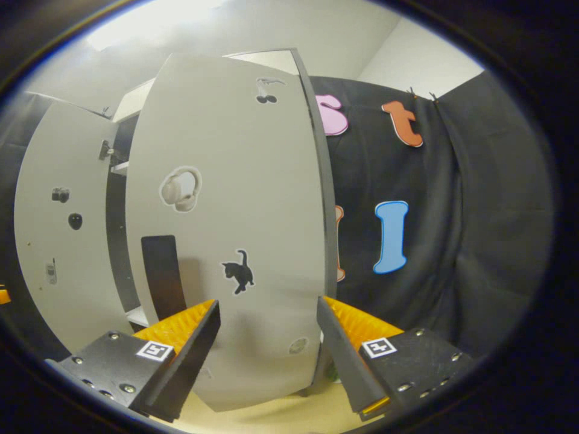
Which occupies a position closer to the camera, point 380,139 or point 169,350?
point 169,350

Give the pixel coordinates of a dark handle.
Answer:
(163,274)

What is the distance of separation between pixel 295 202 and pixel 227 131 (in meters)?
0.149

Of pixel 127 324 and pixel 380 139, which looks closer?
pixel 127 324

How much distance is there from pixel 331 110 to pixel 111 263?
93.3 centimetres

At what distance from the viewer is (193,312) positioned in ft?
0.381

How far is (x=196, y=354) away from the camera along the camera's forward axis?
7.6 cm

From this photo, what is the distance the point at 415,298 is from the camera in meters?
0.682

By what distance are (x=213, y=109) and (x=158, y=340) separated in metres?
0.301

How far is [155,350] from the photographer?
0.182 feet

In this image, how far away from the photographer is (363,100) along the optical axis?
0.678 m

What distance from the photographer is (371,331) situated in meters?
0.093

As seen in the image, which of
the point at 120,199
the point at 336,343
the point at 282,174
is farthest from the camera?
the point at 120,199

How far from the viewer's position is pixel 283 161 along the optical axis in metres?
0.265

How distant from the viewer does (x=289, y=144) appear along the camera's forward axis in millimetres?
271

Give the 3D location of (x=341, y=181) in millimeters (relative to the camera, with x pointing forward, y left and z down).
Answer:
(665, -187, -143)

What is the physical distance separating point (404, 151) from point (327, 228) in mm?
671

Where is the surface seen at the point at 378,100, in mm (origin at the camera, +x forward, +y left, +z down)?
(682, -436, -611)
